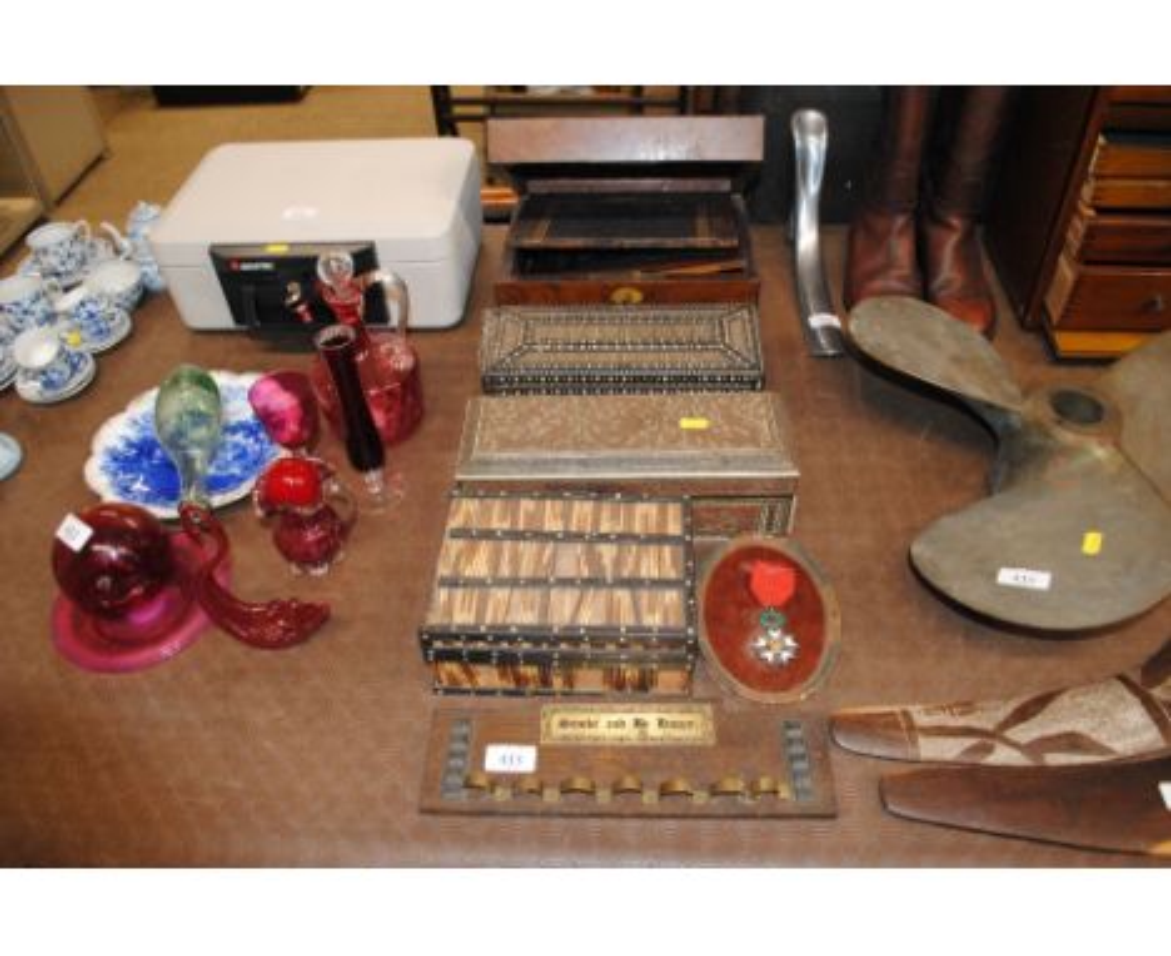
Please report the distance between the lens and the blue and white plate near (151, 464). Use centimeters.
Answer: 129.2cm
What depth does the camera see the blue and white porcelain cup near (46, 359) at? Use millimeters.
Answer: 1387mm
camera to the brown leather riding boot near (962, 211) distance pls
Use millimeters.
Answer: 1440mm
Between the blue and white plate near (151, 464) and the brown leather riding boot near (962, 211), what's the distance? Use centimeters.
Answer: 95.3cm
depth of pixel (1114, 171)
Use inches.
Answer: 51.1in
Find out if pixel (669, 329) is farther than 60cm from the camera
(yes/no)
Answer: yes
